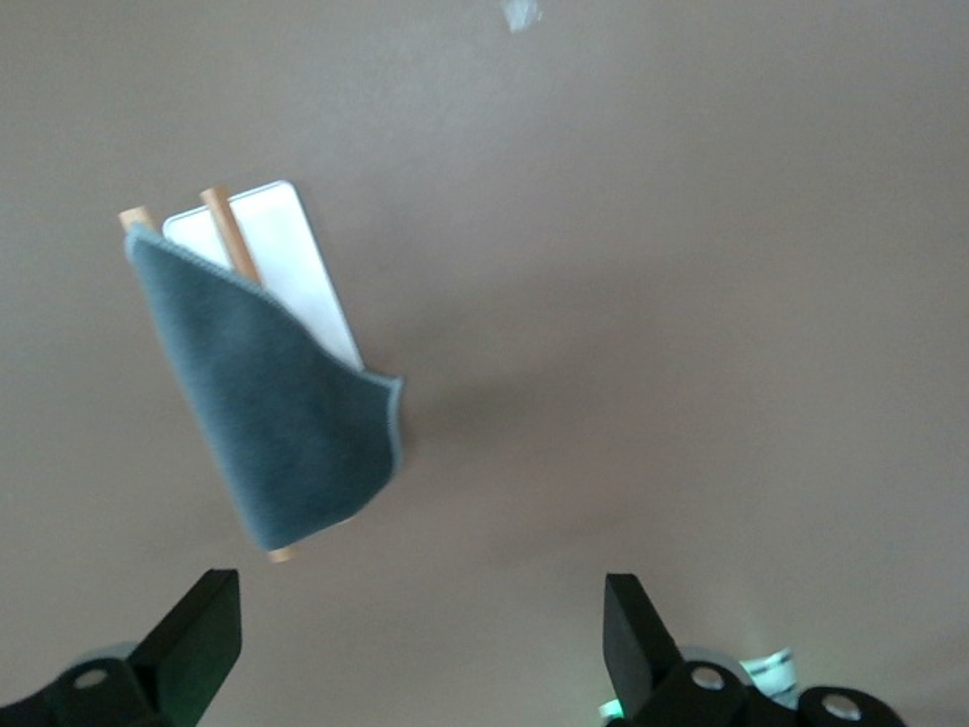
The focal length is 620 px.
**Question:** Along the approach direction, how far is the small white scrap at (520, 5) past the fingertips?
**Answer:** 32.4 centimeters

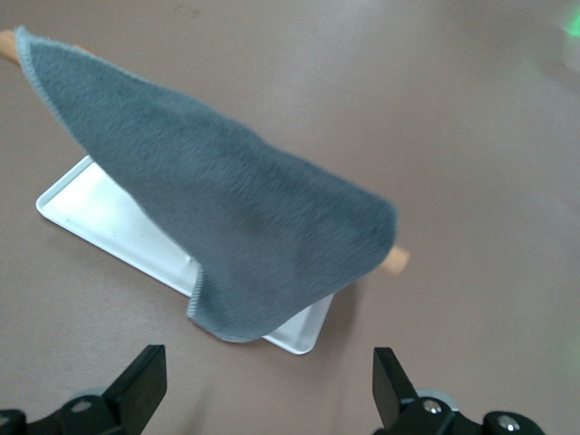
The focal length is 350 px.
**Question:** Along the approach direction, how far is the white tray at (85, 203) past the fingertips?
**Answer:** 12.4 centimeters

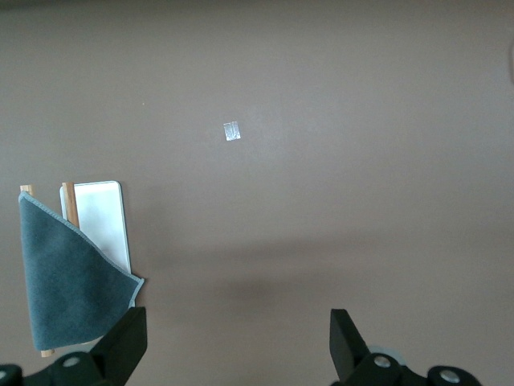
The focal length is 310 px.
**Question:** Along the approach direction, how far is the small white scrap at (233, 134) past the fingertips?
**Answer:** 39.1 centimeters

